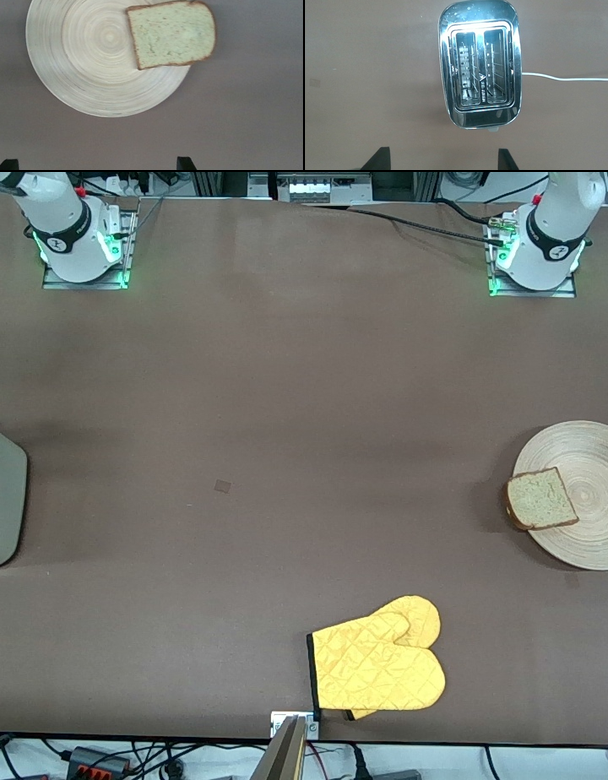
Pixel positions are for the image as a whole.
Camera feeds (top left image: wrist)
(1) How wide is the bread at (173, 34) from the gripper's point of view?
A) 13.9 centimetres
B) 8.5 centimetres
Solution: A
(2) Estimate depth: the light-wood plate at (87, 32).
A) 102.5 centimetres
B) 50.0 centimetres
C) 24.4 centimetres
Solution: B
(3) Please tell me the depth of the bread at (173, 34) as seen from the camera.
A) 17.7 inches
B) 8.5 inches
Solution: A
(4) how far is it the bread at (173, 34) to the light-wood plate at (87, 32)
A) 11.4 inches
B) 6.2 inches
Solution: B
